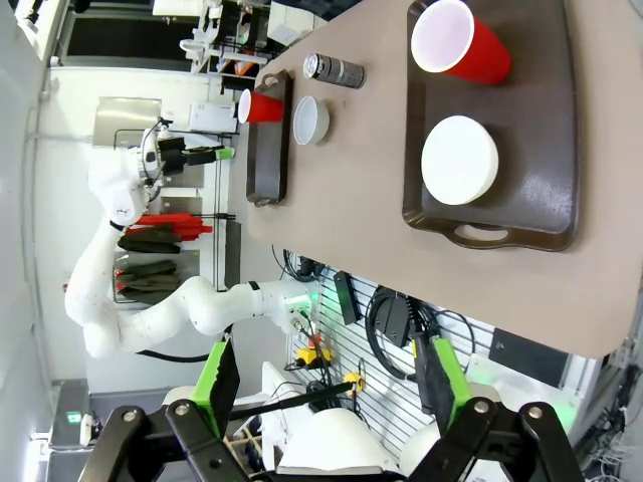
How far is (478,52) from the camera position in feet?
1.12

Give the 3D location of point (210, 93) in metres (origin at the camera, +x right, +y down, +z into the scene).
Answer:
(-1.363, -1.825, 3.884)

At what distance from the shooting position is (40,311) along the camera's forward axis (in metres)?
3.29

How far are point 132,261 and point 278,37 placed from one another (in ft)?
9.30

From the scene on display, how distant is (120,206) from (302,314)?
2.108 feet

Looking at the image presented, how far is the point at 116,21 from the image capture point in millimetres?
3183

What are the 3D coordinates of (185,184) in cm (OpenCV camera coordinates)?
(-158.2, -72.7, 384.9)

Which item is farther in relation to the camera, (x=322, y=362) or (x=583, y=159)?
(x=322, y=362)

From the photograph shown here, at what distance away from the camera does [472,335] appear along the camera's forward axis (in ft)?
2.10

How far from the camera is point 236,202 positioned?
3.92 metres

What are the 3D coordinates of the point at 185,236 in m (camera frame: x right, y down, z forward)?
(-1.561, -0.139, 3.838)

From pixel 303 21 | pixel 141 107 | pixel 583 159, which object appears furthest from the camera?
pixel 141 107

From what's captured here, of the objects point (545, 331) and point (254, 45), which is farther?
point (254, 45)

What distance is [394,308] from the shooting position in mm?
823

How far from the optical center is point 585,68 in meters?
0.31

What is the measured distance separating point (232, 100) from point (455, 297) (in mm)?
4135

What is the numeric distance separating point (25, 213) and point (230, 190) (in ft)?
7.87

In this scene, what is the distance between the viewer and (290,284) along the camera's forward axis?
1167 mm

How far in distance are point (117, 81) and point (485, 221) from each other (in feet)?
14.17

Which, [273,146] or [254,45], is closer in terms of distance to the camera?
[273,146]

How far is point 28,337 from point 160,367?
169.9cm

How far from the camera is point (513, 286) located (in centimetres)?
42.5

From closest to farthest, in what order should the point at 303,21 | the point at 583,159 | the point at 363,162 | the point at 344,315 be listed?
1. the point at 583,159
2. the point at 363,162
3. the point at 344,315
4. the point at 303,21
